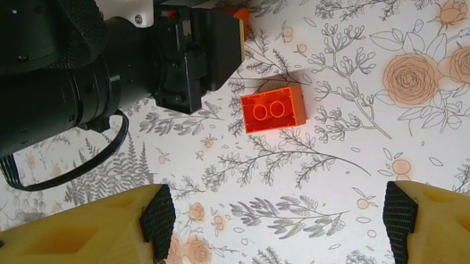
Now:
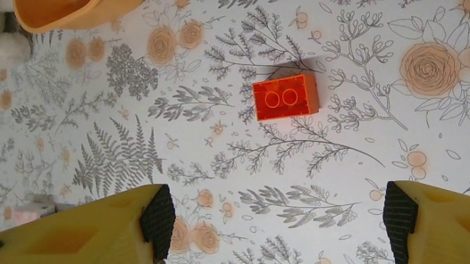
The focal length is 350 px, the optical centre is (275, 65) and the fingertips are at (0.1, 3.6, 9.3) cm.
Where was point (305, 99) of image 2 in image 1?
[291, 111]
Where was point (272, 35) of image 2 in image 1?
[259, 49]
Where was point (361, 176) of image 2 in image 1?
[349, 185]
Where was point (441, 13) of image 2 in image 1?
[420, 25]
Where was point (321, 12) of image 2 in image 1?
[306, 26]
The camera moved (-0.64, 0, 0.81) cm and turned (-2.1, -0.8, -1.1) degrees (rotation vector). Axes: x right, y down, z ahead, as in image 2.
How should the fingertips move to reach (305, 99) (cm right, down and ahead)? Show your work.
Same point in image 1: (291, 111)
Lens distortion: small, but the parallax is too slight for a reliable depth
Estimated depth ~ 26.9 cm
Right of the camera = (x - centre x) * depth / focal length = (305 - 275) * 26.9 / 350 = 2.3 cm
Down from the camera = (y - centre y) * depth / focal length = (99 - 65) * 26.9 / 350 = 2.6 cm
Offset = (right, down, depth) - fingertips = (2.3, 2.6, 26.9) - (0.1, 3.6, 9.3) = (2.2, -1.0, 17.6) cm
Between the fingers? no
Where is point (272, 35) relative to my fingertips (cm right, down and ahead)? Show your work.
Same point in image 1: (259, 49)
Lens distortion: small
Corrected for the turn = (259, 49) rotated by (2.1, 0.8, 1.1) degrees = (264, 36)
Parallax in x = 264 - 272 = -8 px, too small to triangulate
Estimated depth ~ 30.7 cm
Right of the camera = (x - centre x) * depth / focal length = (272 - 275) * 30.7 / 350 = -0.3 cm
Down from the camera = (y - centre y) * depth / focal length = (35 - 65) * 30.7 / 350 = -2.6 cm
Offset = (right, down, depth) - fingertips = (-0.3, -2.6, 30.7) - (0.1, 3.6, 9.3) = (-0.4, -6.2, 21.4) cm
Between the fingers? no
